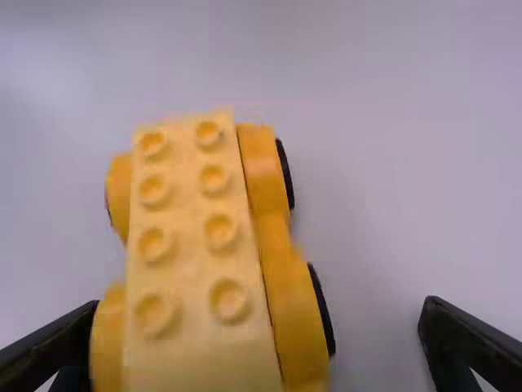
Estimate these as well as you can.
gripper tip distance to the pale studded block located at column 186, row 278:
3.3 cm
